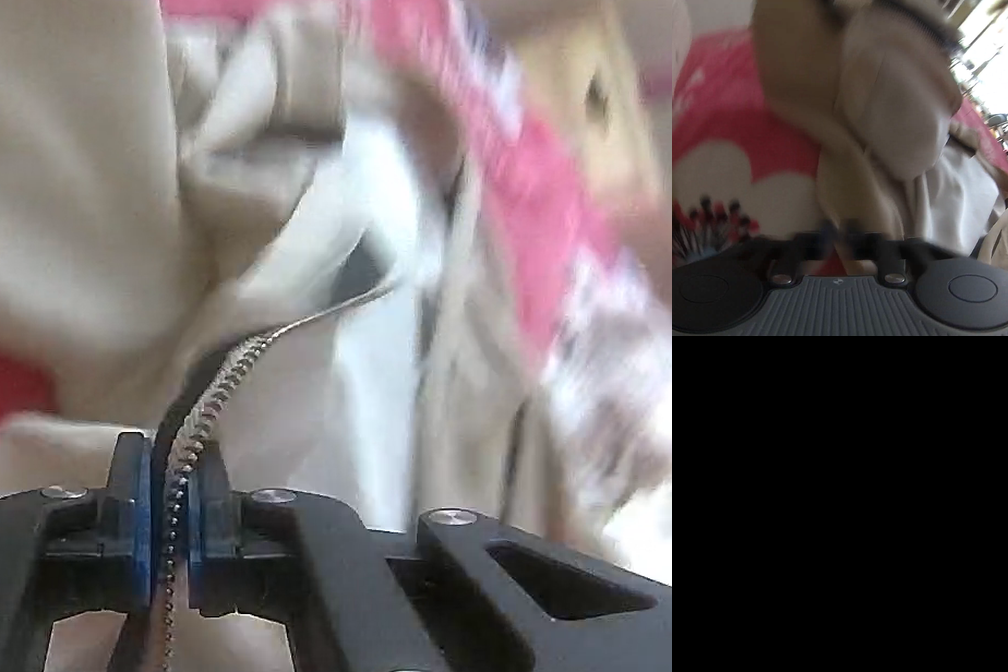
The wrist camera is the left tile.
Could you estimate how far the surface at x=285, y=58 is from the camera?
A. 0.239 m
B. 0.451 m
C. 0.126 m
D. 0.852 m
B.
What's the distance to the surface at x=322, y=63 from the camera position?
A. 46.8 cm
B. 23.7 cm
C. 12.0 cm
A.
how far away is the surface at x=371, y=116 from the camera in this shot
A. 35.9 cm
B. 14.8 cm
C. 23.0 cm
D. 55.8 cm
D.
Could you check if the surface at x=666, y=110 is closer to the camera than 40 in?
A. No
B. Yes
A.
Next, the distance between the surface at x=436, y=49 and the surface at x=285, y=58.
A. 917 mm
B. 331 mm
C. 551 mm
B.
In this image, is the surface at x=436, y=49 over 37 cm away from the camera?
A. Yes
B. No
A.
